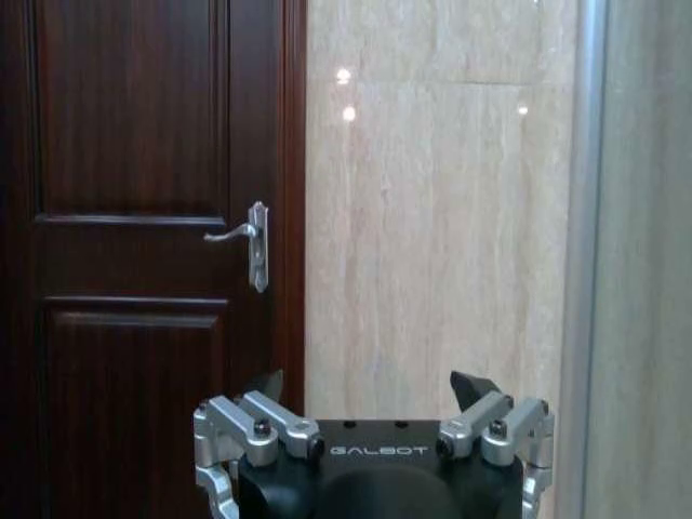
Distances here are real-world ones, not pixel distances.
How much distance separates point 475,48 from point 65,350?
99.4 centimetres

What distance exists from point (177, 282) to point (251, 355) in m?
0.203

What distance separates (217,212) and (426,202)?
44.8 centimetres

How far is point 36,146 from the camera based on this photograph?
2.498ft

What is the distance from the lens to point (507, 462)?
125mm

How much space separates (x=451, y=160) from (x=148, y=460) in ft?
2.714

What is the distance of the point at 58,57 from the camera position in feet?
2.465

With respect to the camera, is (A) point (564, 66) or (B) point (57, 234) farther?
(B) point (57, 234)

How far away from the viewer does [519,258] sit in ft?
2.170

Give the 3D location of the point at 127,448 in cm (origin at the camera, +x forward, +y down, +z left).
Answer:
(79.8, 31.5, 51.5)

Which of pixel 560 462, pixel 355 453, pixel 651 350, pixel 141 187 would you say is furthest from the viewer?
pixel 141 187

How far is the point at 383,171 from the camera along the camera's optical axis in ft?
2.166

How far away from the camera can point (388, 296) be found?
671 millimetres

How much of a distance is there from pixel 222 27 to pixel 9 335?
70.5 centimetres

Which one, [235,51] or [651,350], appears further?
[235,51]

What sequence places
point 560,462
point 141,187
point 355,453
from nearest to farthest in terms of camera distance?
point 355,453
point 560,462
point 141,187

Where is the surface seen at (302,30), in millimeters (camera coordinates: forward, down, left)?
(634, -321, 88)

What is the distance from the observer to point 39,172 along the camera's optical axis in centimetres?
76.5

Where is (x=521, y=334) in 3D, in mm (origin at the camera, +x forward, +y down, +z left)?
(669, 99, -328)

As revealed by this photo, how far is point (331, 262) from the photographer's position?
0.671m

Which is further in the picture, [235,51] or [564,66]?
[235,51]

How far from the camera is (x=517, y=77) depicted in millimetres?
643

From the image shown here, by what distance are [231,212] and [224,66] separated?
0.236 meters
